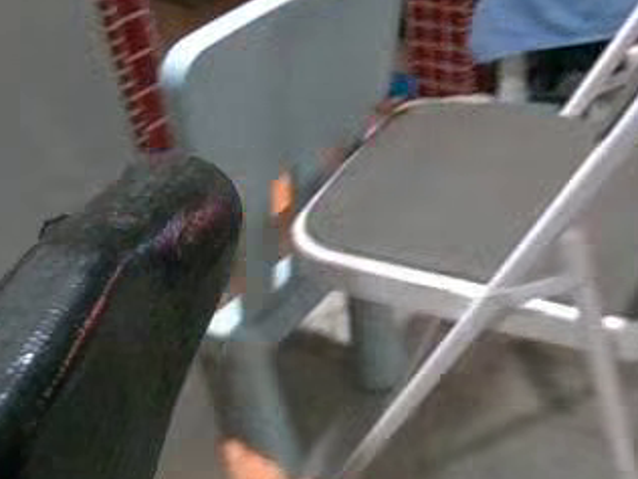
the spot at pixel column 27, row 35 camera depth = 479mm
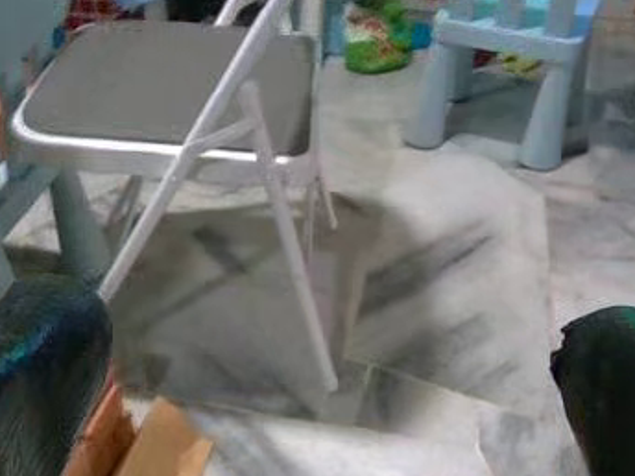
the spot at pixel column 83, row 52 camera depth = 1014mm
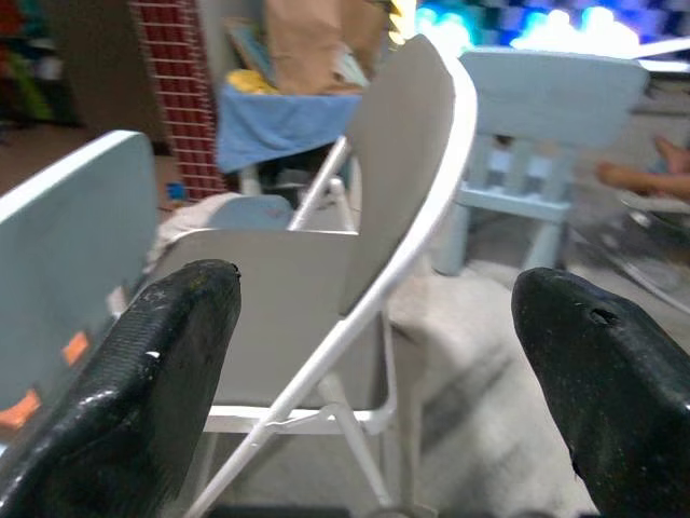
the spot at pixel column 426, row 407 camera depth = 920mm
